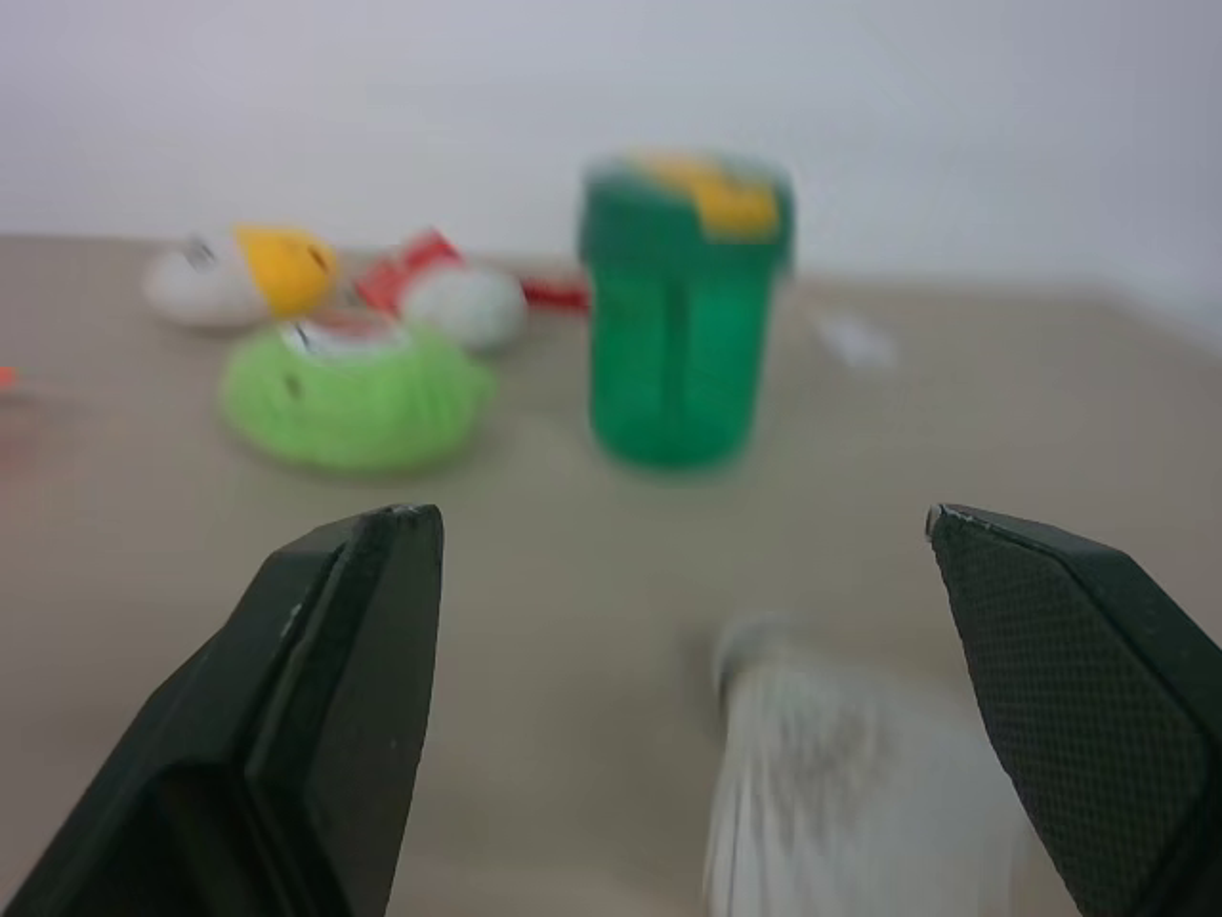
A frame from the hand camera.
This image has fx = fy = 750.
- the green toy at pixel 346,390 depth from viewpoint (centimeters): 28.0
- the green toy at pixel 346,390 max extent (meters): 0.101
